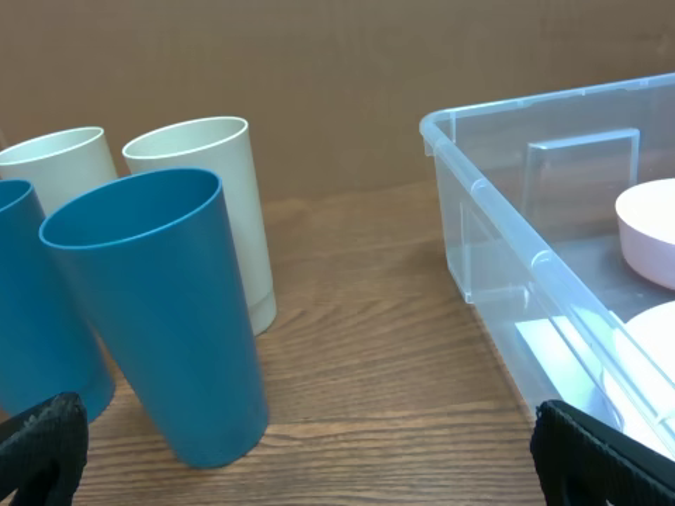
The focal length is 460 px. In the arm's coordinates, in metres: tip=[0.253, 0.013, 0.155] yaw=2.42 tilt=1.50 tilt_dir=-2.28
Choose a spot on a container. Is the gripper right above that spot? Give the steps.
Container: at (539, 155)
Going straight down, the gripper lands: below the picture
Offset right in the picture ≈ 0.182 m
Offset up in the picture ≈ 0.311 m
Picture right, in the arm's axes = (cos(yaw), sin(yaw)) = (cos(2.42), sin(2.42)) = (-0.751, 0.661)
Picture up, in the arm's axes = (-sin(yaw), cos(yaw)) = (-0.661, -0.751)
Move = offset right × picture right + offset up × picture up = 0.182 × (-0.751, 0.661) + 0.311 × (-0.661, -0.751) = (-0.342, -0.113) m
Target = tip + move = (0.253, 0.013) + (-0.342, -0.113) = (-0.089, -0.100) m
Length of the move = √((-0.342)² + (-0.113)²) = 0.360 m
Lined up (within 0.02 m)? 0.360 ≥ 0.02, so no
